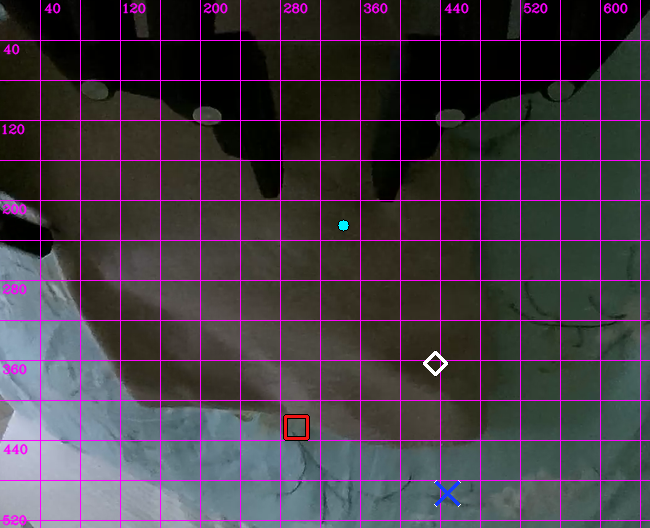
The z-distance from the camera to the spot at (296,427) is 28 cm.
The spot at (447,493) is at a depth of 25 cm.
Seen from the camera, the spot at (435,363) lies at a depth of 16 cm.
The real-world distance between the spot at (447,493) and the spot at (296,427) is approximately 13 cm.
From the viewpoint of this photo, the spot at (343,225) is 13 cm away.
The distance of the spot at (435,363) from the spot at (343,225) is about 7 cm.
